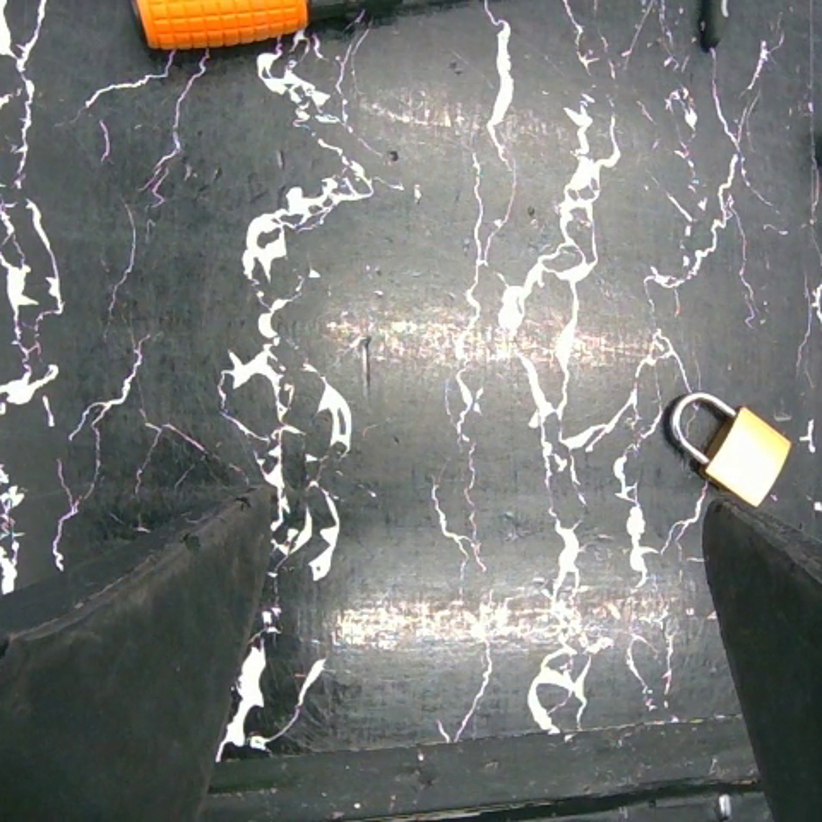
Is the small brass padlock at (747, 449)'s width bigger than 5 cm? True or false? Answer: false
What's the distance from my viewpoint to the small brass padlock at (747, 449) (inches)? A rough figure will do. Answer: 13 in
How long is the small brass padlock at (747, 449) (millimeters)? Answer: 58 mm
